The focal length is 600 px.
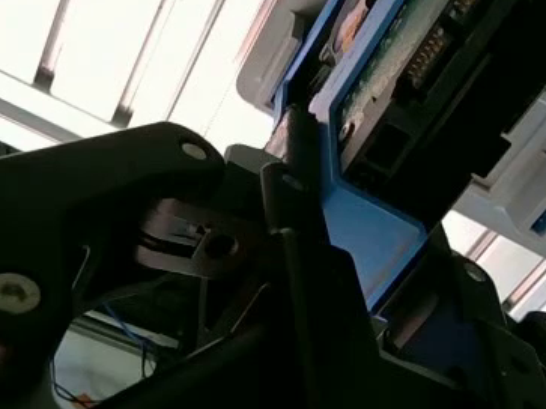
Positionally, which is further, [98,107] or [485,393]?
[98,107]

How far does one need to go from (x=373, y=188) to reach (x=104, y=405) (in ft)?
0.251

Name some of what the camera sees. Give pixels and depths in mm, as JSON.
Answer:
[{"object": "disk", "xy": [458, 27], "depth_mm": 109}]

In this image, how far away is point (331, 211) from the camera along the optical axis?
124mm

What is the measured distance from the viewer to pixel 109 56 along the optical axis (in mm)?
283

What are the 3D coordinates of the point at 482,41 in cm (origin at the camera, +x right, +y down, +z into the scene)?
(3.8, -3.0, 10.7)

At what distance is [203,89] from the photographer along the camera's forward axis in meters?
0.287

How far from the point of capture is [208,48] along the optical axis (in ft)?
0.911

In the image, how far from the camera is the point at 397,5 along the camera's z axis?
14.0cm

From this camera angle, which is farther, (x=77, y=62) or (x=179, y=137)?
(x=77, y=62)

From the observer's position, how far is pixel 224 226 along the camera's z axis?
0.108m

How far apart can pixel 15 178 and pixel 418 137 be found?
0.073 meters

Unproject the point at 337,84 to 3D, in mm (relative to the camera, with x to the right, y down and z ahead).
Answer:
(17, -32, 158)

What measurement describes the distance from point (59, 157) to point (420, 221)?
0.073 meters

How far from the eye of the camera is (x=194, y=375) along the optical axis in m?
0.073

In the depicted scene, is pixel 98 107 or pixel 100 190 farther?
pixel 98 107

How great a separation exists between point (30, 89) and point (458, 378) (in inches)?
10.21

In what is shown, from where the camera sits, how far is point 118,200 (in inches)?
3.72
